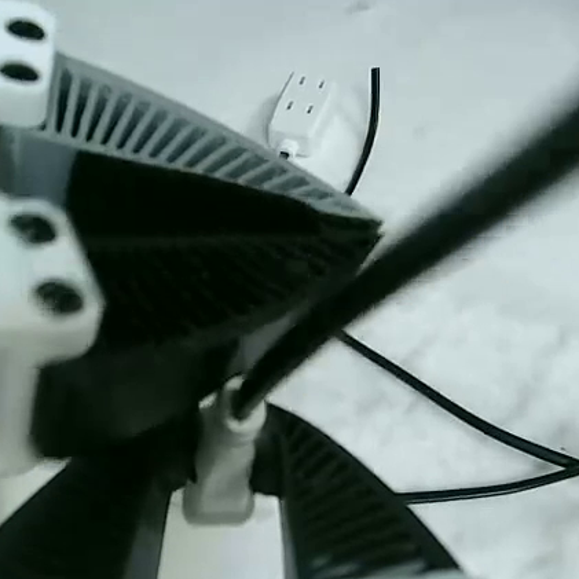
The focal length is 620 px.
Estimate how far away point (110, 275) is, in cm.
9.4
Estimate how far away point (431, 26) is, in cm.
41.0
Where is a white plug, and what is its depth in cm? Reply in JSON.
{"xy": [301, 117], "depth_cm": 35.2}
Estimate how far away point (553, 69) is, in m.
0.382
